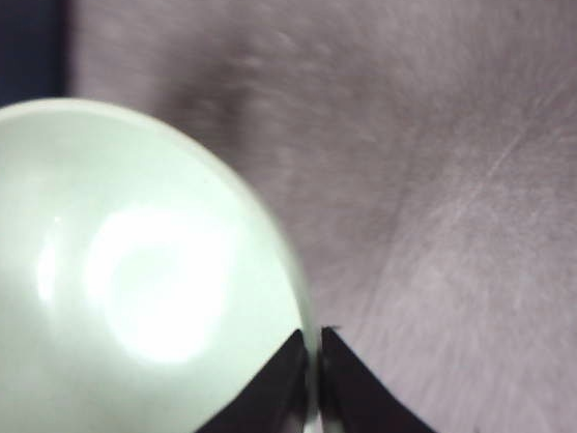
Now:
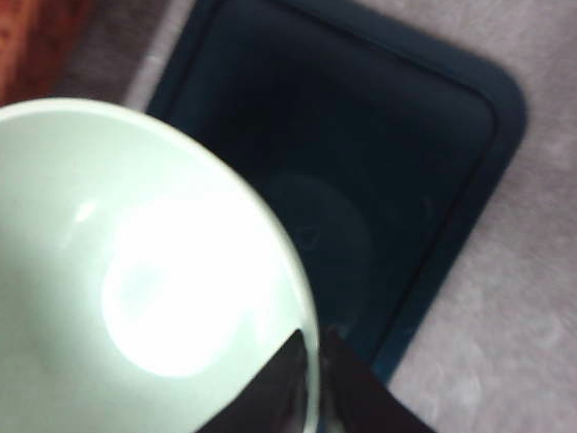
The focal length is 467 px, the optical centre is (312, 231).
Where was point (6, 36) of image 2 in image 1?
out of view
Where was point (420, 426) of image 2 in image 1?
on the gripper
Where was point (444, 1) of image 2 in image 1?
out of view
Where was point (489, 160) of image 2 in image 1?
[51, 17]
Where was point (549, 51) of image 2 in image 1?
out of view
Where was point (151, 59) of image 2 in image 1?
out of view
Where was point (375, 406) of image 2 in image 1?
on the gripper
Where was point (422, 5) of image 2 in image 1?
out of view
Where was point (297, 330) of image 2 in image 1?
on the gripper
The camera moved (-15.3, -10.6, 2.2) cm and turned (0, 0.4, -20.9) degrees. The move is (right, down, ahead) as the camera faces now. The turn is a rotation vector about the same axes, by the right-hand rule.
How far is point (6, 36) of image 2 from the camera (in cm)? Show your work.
Same point in image 1: out of view, so can't triangulate
Depth ≈ 17.8 cm
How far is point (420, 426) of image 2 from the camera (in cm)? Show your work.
Same point in image 1: it moves with the camera, so can't triangulate
Depth ≈ 7.8 cm
